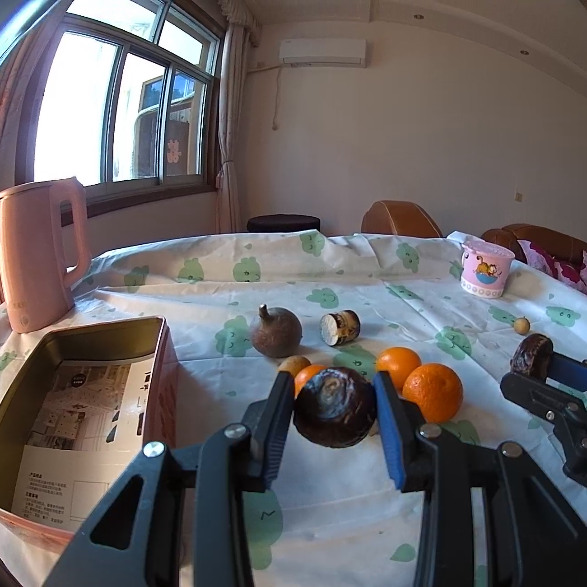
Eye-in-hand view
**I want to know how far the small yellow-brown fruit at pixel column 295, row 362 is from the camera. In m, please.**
0.215 meters

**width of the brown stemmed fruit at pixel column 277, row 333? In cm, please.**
4.3 centimeters

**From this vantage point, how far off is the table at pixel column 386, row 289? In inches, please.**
16.8 inches

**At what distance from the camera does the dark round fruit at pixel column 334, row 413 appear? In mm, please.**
105 millimeters

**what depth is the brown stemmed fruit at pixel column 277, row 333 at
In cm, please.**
23.6 centimeters

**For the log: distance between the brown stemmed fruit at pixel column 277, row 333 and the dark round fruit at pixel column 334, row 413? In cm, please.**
14.2 centimeters

